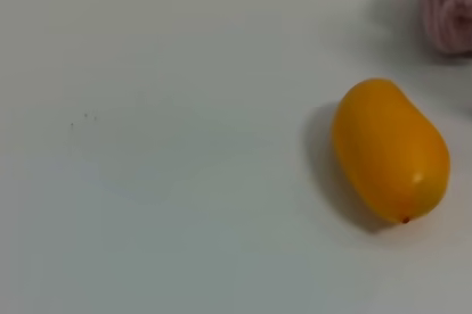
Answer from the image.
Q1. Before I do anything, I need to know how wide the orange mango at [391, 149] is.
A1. 63 mm.

